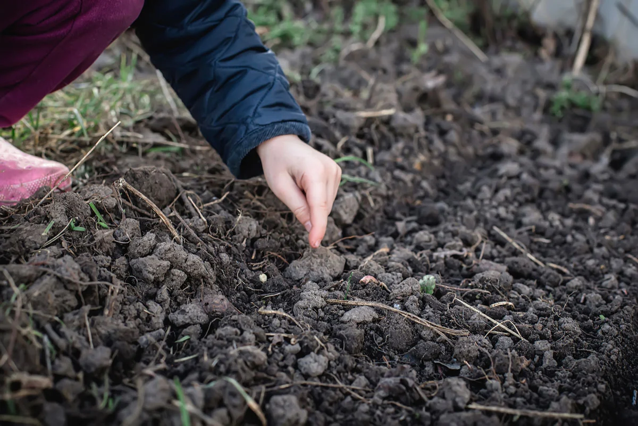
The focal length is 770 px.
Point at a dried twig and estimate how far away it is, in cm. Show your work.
Pixel: (403, 314)
Opposite edges: (326, 298), (468, 333)
Apparent size = √((468 - 326)² + (333 - 298)²) = 146 px
Real size ≈ 14.0 cm
Depth = focal length · real size / apparent size = 770 · 14.0 / 146 = 73.8 cm
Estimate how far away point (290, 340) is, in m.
0.69
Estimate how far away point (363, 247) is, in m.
0.90
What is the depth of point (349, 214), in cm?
92.5
